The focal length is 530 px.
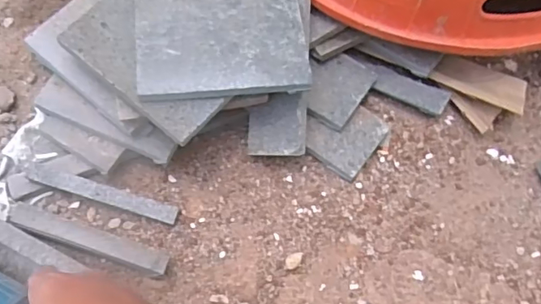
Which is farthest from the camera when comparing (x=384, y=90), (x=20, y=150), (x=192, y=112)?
(x=384, y=90)

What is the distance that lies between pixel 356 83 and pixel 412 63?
0.06 m

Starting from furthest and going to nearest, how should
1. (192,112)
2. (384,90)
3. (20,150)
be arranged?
(384,90), (20,150), (192,112)

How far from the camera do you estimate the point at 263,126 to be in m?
0.51

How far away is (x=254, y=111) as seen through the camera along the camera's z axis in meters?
0.51

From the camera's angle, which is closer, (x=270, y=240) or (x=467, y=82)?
(x=270, y=240)

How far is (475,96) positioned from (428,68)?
0.184 feet

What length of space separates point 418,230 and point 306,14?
228mm

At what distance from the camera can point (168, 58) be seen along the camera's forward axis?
0.45 meters

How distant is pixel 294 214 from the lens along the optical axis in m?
0.51

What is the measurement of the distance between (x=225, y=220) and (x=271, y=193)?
52 mm

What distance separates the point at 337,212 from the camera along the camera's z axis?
1.686 ft

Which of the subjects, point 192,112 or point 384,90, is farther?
point 384,90

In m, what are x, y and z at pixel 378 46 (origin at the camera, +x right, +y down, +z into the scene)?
(0.107, -0.106, 0.543)

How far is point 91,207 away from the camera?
504 millimetres

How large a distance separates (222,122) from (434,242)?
0.23 m

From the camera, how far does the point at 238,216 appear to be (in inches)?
20.07

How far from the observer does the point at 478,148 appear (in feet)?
1.81

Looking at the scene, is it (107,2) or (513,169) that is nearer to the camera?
(107,2)

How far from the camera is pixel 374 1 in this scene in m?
0.50

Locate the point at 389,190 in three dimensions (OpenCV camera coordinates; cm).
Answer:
(11.4, 3.7, 52.8)

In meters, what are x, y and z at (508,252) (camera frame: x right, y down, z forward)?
(0.219, 0.093, 0.517)

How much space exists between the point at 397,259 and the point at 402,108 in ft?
0.51
